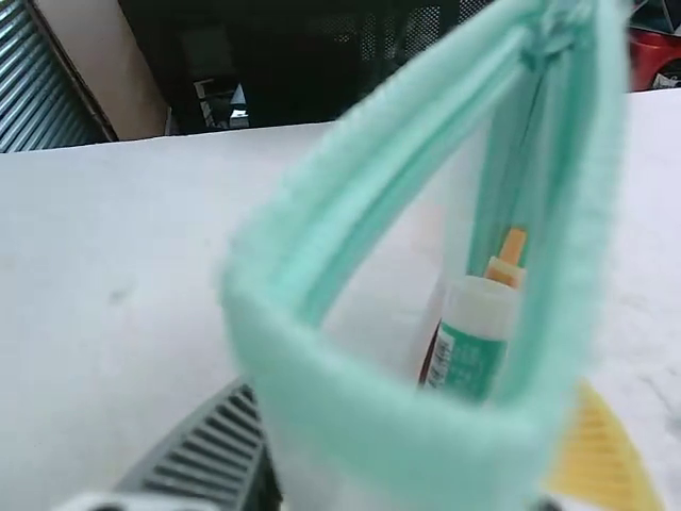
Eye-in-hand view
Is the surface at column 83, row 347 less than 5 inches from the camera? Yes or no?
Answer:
No.
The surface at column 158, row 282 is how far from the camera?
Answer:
13.5 inches.
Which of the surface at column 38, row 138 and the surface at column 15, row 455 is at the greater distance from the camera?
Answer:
The surface at column 38, row 138.
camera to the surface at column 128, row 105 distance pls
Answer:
41.5 inches.
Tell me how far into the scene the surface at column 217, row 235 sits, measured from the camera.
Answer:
14.7 inches.
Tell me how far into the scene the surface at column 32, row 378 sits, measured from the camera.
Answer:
11.4 inches.
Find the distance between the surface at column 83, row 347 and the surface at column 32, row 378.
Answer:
1.3 inches.
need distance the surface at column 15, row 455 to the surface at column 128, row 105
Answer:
37.6 inches.
